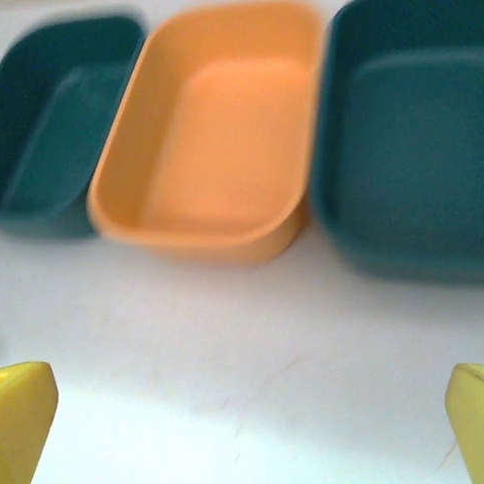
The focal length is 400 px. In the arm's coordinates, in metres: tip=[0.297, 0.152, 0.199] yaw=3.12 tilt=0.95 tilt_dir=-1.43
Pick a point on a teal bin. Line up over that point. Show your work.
Teal bin: pixel (16, 171)
Going straight down, the gripper lands at: (312, 420)
Error right in the image: about -0.293 m
Error up in the image: about 0.238 m
Image right, in the arm's axes = (cos(yaw), sin(yaw)) = (cos(3.12), sin(3.12)) = (-1.000, 0.022)
Image up, in the arm's axes = (-sin(yaw), cos(yaw)) = (-0.022, -1.000)
Move = error right * image right + error up * image up = -0.293 * (-1.000, 0.022) + 0.238 * (-0.022, -1.000) = (0.288, -0.244) m
Target = tip + move = (0.297, 0.152) + (0.288, -0.244) = (0.585, -0.092) m
Distance to move = sqrt(0.288^2 + (-0.244)^2) = 0.377 m
Lined up already (within 0.02 m)? 0.377 >= 0.02, so no
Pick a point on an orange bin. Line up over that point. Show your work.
Orange bin: pixel (202, 175)
Going straight down, the gripper lands at: (312, 420)
Error right in the image: about -0.086 m
Error up in the image: about 0.203 m
Image right, in the arm's axes = (cos(yaw), sin(yaw)) = (cos(3.12), sin(3.12)) = (-1.000, 0.022)
Image up, in the arm's axes = (-sin(yaw), cos(yaw)) = (-0.022, -1.000)
Move = error right * image right + error up * image up = -0.086 * (-1.000, 0.022) + 0.203 * (-0.022, -1.000) = (0.082, -0.205) m
Target = tip + move = (0.297, 0.152) + (0.082, -0.205) = (0.379, -0.053) m
Distance to move = sqrt(0.082^2 + (-0.205)^2) = 0.221 m
Lined up already (within 0.02 m)? 0.221 >= 0.02, so no
